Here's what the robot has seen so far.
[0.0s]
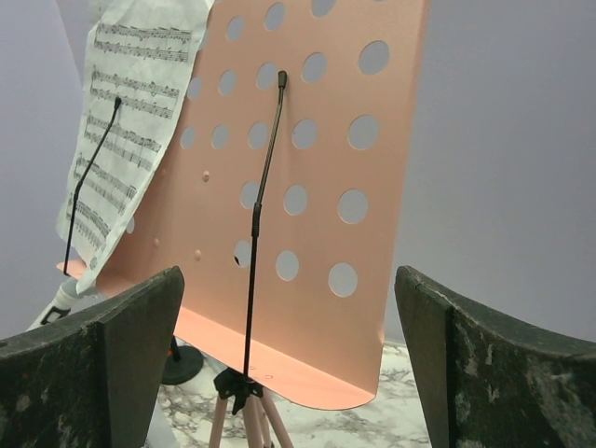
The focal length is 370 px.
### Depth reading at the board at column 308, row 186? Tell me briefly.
About 23 cm.

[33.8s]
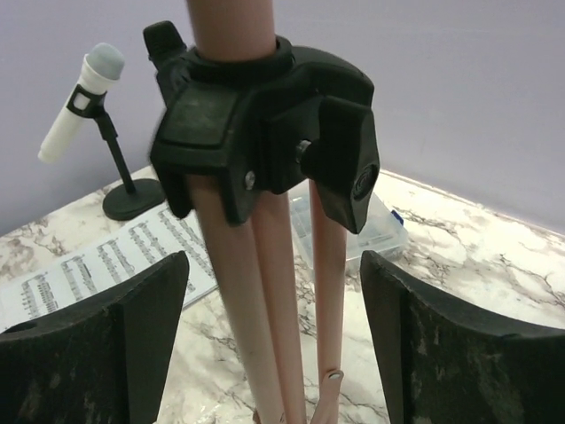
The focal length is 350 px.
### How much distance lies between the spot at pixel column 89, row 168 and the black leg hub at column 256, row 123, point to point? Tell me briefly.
Approximately 72 cm.

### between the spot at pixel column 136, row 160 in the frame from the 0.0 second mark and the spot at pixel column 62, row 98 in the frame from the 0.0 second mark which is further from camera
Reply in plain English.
The spot at pixel column 62, row 98 in the frame from the 0.0 second mark, I'd say.

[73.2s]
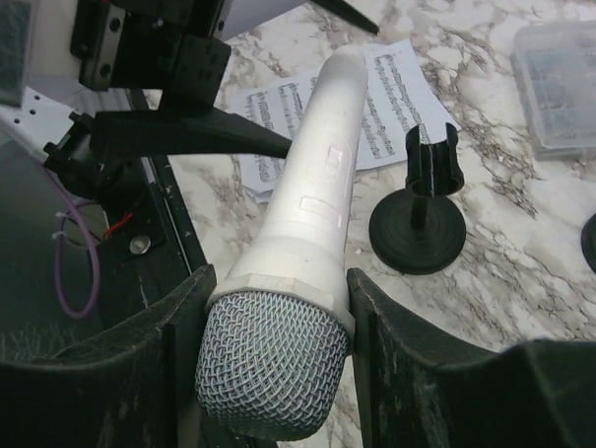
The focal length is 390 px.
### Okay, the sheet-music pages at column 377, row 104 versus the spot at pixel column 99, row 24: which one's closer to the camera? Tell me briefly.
the spot at pixel column 99, row 24

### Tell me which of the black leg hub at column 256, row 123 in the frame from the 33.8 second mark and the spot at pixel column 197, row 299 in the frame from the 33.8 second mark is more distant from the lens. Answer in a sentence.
That's the spot at pixel column 197, row 299 in the frame from the 33.8 second mark.

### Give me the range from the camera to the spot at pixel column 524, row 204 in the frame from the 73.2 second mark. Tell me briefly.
46 cm.

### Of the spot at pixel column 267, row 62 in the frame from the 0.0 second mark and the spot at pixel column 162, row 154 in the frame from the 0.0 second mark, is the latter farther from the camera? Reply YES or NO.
YES

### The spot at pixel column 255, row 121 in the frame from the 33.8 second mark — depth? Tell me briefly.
Looks like 10 cm.

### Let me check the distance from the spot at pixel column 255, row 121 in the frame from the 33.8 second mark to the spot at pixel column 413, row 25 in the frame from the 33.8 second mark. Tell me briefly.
Just about 49 cm.

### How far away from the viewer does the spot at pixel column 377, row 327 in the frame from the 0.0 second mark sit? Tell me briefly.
Close to 20 cm.

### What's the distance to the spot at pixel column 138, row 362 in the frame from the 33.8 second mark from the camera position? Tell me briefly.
That's 10 cm.

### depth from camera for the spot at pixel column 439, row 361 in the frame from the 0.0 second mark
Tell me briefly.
Looks like 10 cm.

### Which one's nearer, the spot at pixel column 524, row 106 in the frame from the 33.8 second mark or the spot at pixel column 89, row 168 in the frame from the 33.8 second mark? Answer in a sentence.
The nearer one is the spot at pixel column 524, row 106 in the frame from the 33.8 second mark.

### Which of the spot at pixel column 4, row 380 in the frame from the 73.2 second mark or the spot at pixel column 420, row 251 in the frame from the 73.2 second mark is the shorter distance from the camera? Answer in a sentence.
Pretty sure it's the spot at pixel column 4, row 380 in the frame from the 73.2 second mark.

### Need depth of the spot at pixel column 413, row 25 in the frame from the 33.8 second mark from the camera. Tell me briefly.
I'd estimate 49 cm.

